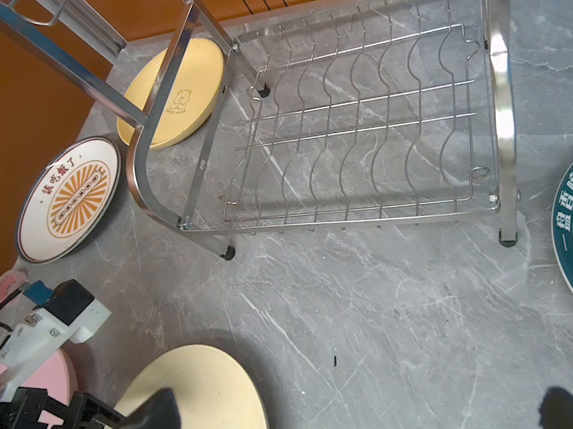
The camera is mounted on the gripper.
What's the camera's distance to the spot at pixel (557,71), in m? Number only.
0.333
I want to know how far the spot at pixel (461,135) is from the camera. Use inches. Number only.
14.3
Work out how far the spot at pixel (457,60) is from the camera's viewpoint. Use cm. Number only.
39.9
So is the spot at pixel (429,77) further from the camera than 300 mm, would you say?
Yes.
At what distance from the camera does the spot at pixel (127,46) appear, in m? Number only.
0.822
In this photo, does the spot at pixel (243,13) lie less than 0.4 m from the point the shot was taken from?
No.
